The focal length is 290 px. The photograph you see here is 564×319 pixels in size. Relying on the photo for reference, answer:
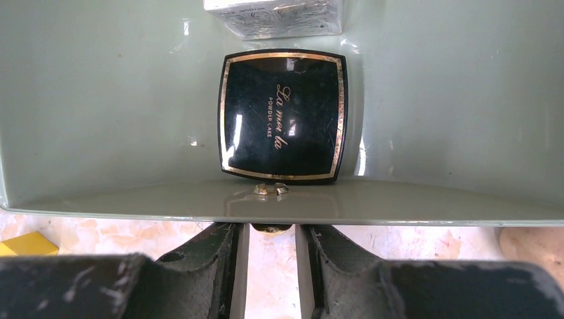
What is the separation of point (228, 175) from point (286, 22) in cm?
9.0

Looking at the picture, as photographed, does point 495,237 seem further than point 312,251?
Yes

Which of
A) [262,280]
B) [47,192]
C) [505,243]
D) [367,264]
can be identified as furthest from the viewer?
[262,280]

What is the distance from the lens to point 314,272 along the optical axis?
0.248 feet

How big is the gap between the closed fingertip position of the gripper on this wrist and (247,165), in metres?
0.023

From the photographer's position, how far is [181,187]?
0.153 metres

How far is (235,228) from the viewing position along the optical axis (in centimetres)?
9.9

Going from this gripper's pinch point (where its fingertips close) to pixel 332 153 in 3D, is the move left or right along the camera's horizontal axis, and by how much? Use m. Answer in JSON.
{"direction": "right", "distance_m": 0.028}

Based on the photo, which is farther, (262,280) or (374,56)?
(262,280)

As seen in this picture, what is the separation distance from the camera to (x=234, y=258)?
81mm

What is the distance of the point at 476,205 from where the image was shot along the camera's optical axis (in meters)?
0.114

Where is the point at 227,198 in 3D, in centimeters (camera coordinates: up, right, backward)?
(-1.7, -2.5, -12.9)

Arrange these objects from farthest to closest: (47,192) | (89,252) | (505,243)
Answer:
(89,252) > (505,243) > (47,192)

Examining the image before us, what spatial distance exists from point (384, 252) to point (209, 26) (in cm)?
17.1

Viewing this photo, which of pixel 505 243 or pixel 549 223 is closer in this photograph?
pixel 549 223

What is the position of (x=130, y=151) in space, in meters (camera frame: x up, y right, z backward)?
(0.006, -0.081, -0.154)

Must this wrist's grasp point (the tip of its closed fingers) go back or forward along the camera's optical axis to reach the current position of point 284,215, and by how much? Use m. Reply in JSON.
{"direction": "back", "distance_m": 0.047}

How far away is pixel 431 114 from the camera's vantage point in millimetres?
155

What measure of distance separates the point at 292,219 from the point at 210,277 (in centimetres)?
4.7

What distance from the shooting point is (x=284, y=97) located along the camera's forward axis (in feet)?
0.465

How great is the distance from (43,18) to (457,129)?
202mm

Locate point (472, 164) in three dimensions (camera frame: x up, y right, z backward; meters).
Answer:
(-0.002, 0.099, -0.148)

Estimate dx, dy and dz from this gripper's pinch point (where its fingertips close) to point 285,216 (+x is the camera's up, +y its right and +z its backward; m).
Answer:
(0.001, 0.005, 0.048)

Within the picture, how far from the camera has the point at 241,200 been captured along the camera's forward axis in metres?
0.125

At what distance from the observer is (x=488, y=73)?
0.147 meters

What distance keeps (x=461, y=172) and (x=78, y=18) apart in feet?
0.667

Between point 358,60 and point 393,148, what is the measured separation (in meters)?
0.055
